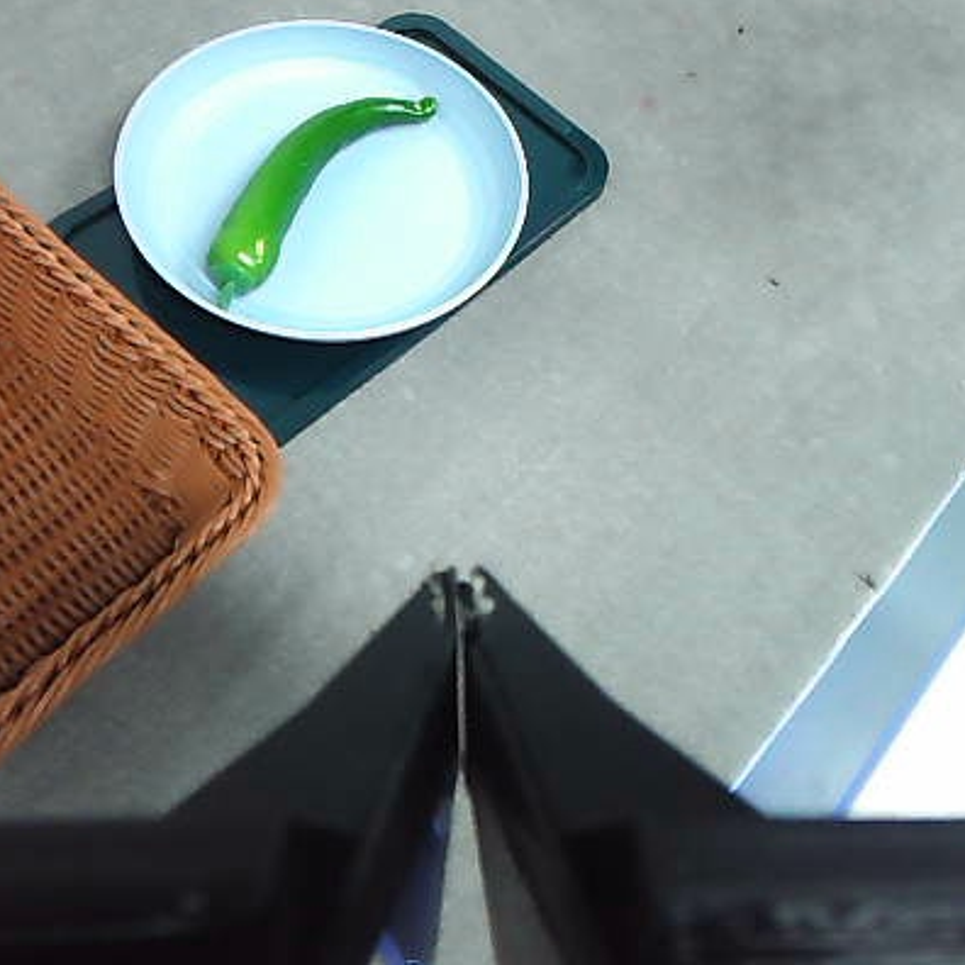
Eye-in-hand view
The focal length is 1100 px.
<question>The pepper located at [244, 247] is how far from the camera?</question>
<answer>It's 19.9 in away.</answer>
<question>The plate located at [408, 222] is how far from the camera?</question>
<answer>It's 21.9 in away.</answer>
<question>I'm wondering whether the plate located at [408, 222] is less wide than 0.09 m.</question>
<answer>No.</answer>
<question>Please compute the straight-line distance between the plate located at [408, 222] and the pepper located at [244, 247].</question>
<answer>roughly 3.6 in</answer>
